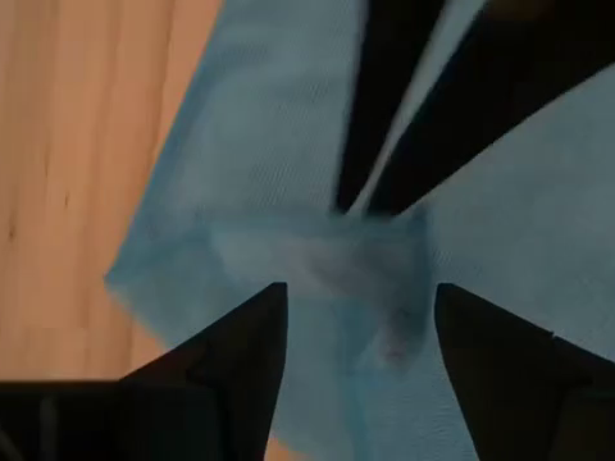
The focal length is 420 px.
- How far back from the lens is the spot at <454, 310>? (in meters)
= 0.091
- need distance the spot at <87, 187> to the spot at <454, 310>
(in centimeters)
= 17.7
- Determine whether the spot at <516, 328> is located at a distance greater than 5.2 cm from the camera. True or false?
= true
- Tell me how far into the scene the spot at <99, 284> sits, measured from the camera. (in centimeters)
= 19.4
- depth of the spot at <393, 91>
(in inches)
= 3.0
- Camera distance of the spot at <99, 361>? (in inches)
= 7.5
